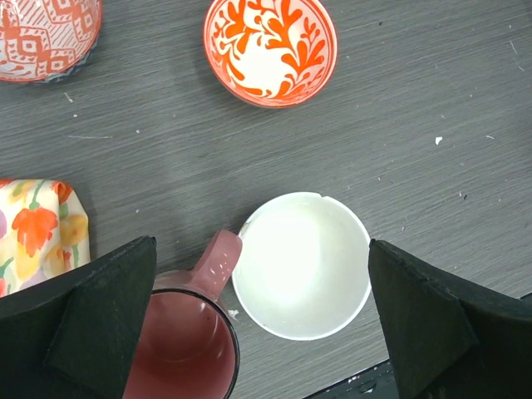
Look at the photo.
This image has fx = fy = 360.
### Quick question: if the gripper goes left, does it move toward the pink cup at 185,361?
Yes.

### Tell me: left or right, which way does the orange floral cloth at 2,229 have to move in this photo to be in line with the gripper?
Right.

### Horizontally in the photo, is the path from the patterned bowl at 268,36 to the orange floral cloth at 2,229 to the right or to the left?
Left.

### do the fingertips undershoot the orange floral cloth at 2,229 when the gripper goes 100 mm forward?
No.

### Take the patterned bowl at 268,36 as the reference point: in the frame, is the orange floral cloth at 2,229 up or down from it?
Down.

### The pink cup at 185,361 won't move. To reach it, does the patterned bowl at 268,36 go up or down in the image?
Down.

